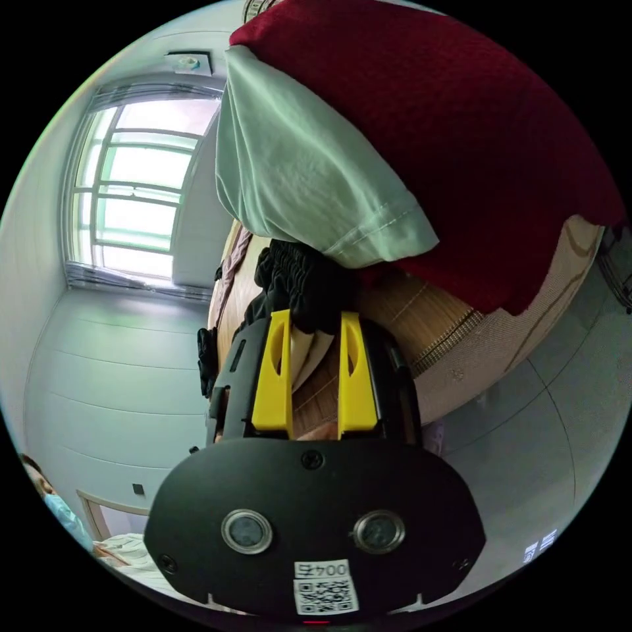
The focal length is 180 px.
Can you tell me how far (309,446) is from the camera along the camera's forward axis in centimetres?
4.8
